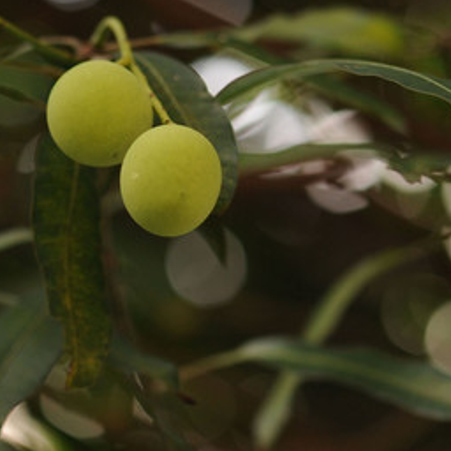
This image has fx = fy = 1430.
The width across the fruit stem located at column 127, row 59 works out to 4 mm.
A grasp on the green fruit located at column 171, row 180 requires a jaw opening of about 23 mm.
The maximum extent of the pair of green fruit located at column 136, row 145 is roughly 42 mm.
The vector from the pair of green fruit located at column 136, row 145 to the green fruit located at column 171, row 180 has a length of 13 mm.
Seen from the camera, the green fruit located at column 171, row 180 lies at a depth of 293 mm.
At its longest, the fruit stem located at column 127, row 59 measures roughly 29 mm.
The pair of green fruit located at column 136, row 145 appears at a camera distance of 300 mm.
